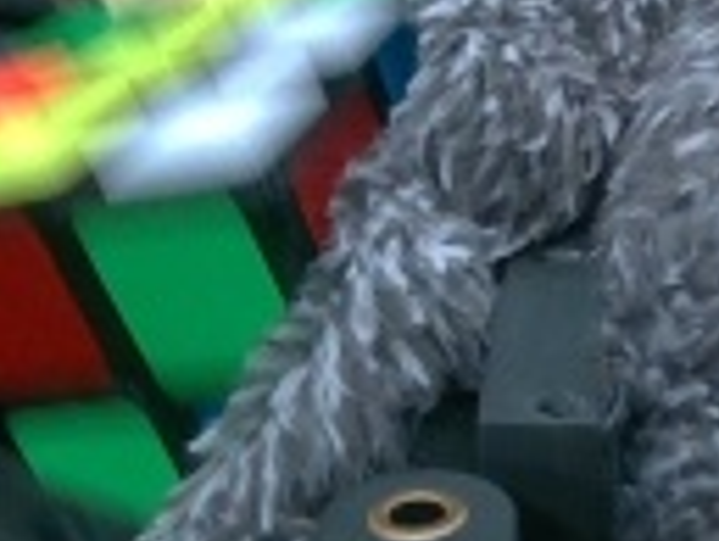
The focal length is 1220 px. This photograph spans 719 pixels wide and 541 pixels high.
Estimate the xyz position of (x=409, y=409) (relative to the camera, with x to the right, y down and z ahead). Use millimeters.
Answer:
(4, 10, 86)

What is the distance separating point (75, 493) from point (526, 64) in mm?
55

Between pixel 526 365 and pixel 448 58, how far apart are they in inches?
1.11

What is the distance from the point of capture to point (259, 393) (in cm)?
9.1

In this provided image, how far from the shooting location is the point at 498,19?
0.312 ft

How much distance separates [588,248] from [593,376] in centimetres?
1.6

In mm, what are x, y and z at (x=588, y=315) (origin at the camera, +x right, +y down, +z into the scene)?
(16, 3, 83)

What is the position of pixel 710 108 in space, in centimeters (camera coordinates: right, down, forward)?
(2.5, -1.2, 8.4)

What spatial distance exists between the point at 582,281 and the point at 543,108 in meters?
0.013

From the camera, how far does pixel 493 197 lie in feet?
0.296

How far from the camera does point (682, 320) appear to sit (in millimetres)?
77

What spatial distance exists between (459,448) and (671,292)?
1.8cm

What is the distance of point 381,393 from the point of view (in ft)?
0.282

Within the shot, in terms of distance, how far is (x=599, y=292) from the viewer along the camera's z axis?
8.5 cm

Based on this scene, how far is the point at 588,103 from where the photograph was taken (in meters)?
0.091

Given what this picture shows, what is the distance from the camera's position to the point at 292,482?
0.087 metres

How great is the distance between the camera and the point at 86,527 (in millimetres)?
108
